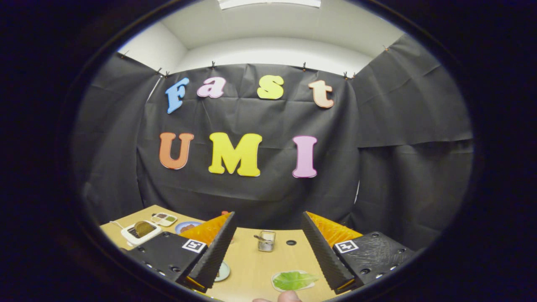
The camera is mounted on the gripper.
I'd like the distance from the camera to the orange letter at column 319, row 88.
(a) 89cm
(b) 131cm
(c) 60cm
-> (a)
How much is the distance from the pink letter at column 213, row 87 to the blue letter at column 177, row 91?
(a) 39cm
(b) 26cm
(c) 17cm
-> (a)
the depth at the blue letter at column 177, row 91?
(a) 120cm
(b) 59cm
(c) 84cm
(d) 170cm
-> (c)
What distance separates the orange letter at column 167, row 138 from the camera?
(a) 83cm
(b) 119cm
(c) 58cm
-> (a)
